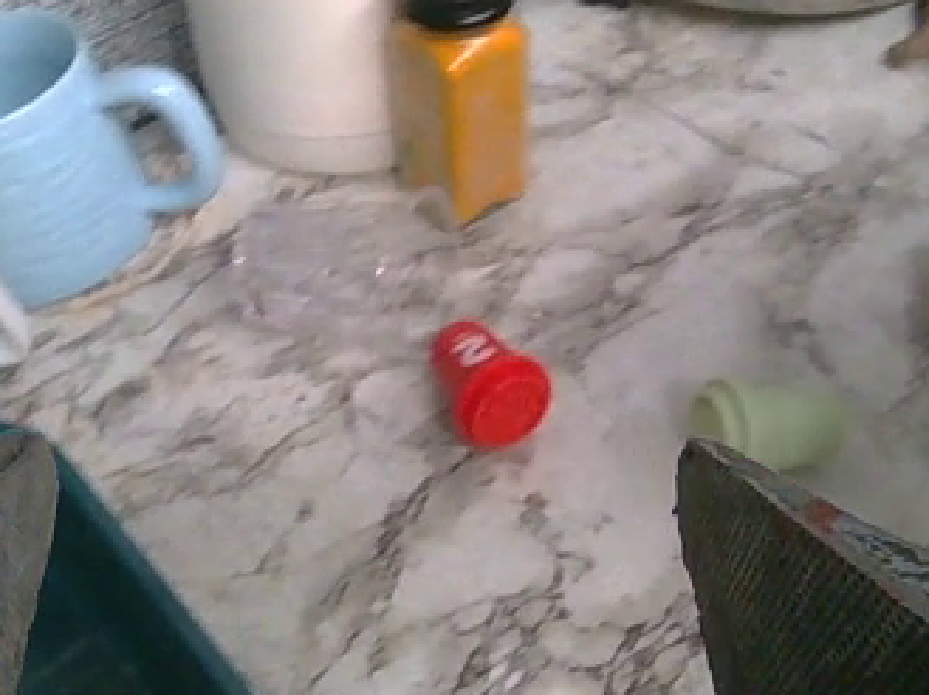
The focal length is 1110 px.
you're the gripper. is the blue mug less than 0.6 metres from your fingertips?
Yes.
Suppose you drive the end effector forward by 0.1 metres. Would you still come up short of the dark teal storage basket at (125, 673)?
No.
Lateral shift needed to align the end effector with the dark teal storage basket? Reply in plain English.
About 0.069 metres to the left.
